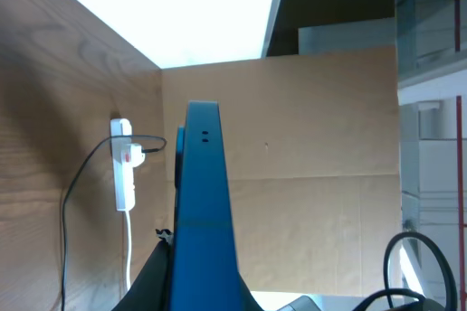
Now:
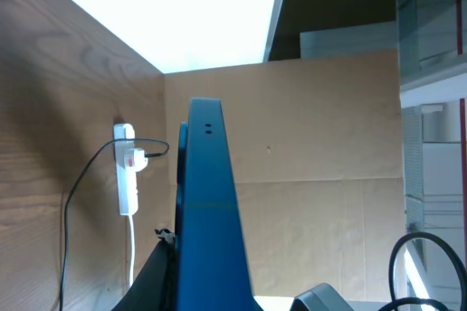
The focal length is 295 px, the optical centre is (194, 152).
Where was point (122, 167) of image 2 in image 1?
[119, 163]
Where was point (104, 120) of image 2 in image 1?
[101, 115]
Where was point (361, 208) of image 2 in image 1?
[358, 204]
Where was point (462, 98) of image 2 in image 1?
[459, 96]
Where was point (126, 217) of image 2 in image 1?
[123, 212]
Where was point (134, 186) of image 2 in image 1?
[131, 182]
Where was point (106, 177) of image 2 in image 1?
[103, 173]
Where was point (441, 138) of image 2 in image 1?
[437, 135]
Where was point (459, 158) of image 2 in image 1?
[455, 155]
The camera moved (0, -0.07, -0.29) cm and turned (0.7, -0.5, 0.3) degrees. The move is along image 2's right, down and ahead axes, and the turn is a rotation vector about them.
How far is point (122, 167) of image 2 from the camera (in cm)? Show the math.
Match in image 1: (119, 163)
Lens distortion: small
Without the rotation = (119, 163) rotated by (-0.7, 0.5, -0.3) degrees = (122, 167)
Disparity in x = 122 - 122 = 0 px, too small to triangulate
Estimated depth ~ 64.6 cm
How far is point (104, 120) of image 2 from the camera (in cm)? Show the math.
Match in image 1: (101, 115)
Lens distortion: small
Without the rotation = (101, 115) rotated by (-0.7, 0.5, -0.3) degrees = (104, 119)
Disparity in y = 119 - 120 = -1 px, too small to triangulate
Estimated depth ~ 60.9 cm
